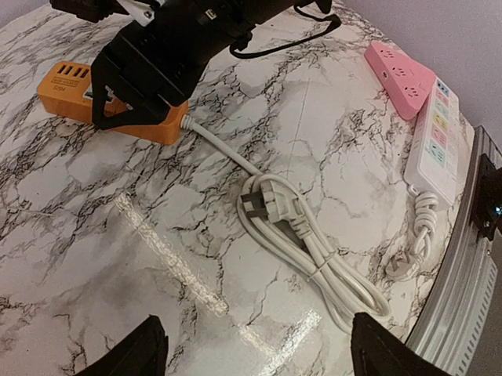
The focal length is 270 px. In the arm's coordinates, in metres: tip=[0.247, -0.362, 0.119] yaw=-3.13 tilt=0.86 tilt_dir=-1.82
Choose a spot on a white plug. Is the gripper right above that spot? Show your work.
White plug: at (277, 200)
Going straight down, the gripper lands at: (218, 314)
Gap right in the picture ≈ 0.040 m
Gap up in the picture ≈ 0.088 m
Picture right, in the arm's axes = (cos(yaw), sin(yaw)) = (cos(-3.13), sin(-3.13)) = (-1.000, -0.012)
Picture up, in the arm's axes = (-sin(yaw), cos(yaw)) = (0.012, -1.000)
Move = gap right · picture right + gap up · picture up = 0.040 · (-1.000, -0.012) + 0.088 · (0.012, -1.000) = (-0.039, -0.088) m
Target = tip + move = (0.247, -0.362) + (-0.039, -0.088) = (0.208, -0.450) m
Distance to move = √((-0.039)² + (-0.088)²) = 0.096 m
Lined up (within 0.02 m)? 0.096 ≥ 0.02, so no
